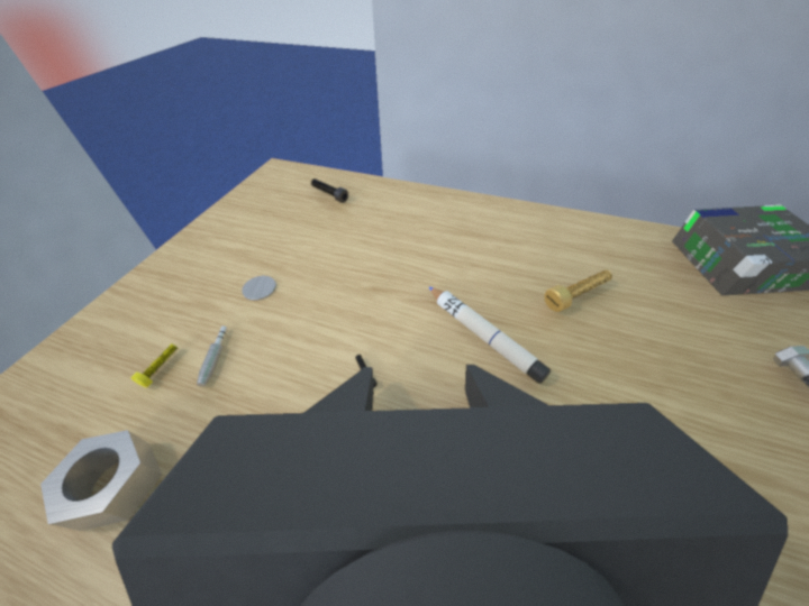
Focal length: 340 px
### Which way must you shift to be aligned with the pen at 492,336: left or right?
right

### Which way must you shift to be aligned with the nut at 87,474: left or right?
left

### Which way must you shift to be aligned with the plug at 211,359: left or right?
left

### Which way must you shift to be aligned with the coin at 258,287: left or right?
left

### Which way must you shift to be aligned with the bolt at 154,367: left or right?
left

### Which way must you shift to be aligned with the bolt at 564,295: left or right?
right

